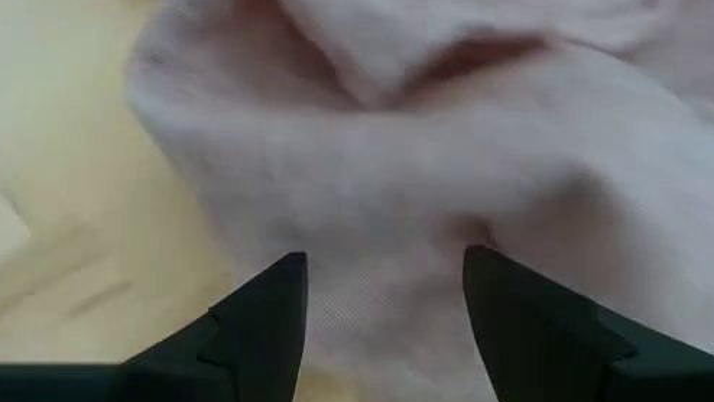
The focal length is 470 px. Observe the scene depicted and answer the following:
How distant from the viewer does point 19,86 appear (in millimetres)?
162

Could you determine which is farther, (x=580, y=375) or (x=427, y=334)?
(x=427, y=334)

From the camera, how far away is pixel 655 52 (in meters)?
0.206

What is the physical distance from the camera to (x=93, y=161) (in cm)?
16.6

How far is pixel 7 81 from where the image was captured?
16.1cm

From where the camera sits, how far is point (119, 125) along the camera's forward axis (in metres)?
0.169

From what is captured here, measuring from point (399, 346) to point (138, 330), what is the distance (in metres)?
0.093

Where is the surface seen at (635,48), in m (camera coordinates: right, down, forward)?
(0.119, -0.065, 0.202)

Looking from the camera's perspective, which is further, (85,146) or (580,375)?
(85,146)

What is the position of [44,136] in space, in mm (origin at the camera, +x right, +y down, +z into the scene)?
(-113, -23, 163)

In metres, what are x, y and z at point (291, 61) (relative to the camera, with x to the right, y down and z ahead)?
(-0.024, -0.051, 0.169)

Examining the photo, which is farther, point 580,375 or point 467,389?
point 467,389

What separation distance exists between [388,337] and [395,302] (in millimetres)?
13

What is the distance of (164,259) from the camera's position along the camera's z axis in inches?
6.66

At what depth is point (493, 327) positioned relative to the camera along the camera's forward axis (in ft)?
0.295

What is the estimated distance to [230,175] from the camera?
14.8 centimetres

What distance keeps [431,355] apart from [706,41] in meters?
0.187

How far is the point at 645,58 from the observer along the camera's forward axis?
8.05 inches

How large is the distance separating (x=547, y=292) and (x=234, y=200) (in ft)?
0.333

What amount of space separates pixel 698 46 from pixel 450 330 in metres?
0.172

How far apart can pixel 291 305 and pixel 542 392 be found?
48 mm
